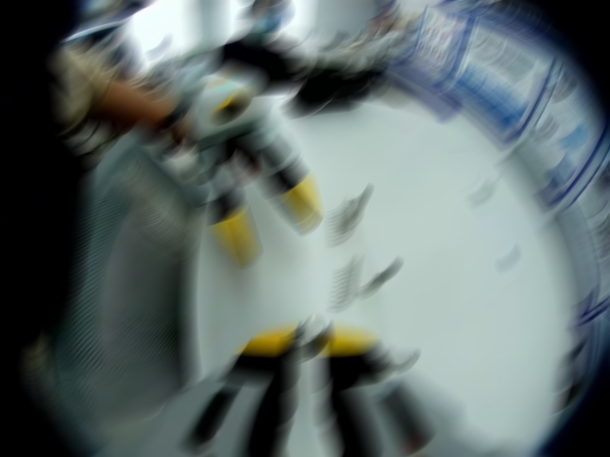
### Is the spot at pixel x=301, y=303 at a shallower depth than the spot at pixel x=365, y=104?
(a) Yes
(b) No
a

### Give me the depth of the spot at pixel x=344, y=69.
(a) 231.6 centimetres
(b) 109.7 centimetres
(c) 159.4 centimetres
c

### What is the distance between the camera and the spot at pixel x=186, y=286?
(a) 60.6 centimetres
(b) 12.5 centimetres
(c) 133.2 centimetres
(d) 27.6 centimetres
d

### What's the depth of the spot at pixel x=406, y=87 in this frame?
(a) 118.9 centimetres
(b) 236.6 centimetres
b

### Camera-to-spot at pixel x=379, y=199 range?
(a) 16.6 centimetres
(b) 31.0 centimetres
b

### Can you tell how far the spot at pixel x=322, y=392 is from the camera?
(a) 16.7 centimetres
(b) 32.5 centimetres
a

